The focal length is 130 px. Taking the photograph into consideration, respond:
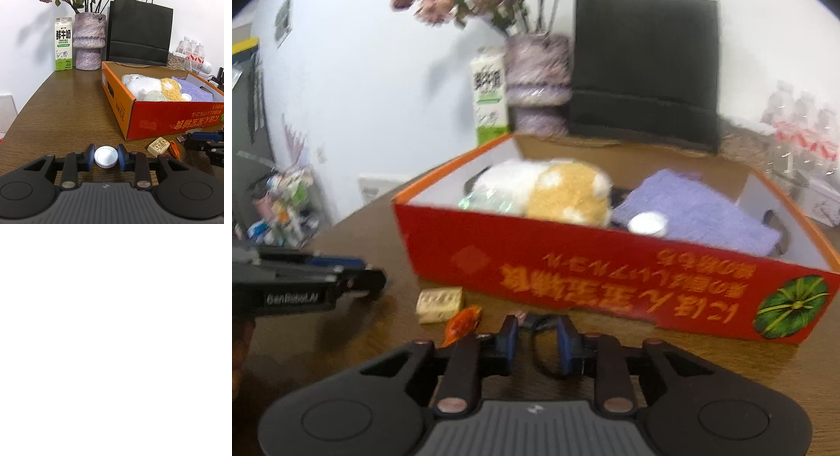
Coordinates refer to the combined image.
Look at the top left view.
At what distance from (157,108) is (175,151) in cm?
7.3

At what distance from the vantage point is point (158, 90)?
22.2 centimetres

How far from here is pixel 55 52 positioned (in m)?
0.449

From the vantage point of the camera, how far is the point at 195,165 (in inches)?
6.30

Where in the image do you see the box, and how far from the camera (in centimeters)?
(168,120), 18.8 centimeters

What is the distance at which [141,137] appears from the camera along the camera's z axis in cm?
19.9

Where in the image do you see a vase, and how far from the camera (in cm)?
[89, 41], 42.7 cm

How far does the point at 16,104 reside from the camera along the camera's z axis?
0.661 metres

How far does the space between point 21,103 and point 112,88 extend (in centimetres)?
70.7

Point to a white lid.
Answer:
[186,96]

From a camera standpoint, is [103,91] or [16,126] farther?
[103,91]

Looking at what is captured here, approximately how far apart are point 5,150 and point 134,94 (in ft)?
0.805

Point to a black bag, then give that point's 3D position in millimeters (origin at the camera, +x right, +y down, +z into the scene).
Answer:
(139, 31), at (115, -325, 437)

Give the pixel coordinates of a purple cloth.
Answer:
[194,91]

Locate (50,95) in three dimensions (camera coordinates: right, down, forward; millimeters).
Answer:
(-161, -45, 309)

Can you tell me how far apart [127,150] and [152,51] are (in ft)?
1.508

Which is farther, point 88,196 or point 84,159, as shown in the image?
point 84,159

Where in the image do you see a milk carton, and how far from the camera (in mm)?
[64,43], 443 mm

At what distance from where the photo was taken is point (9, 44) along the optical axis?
1.497 ft

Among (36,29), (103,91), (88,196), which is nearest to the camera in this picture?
(88,196)

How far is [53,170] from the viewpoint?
7.9cm

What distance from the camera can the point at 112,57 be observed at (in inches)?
19.03

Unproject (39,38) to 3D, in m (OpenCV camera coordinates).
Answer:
(-0.353, -0.370, 0.484)
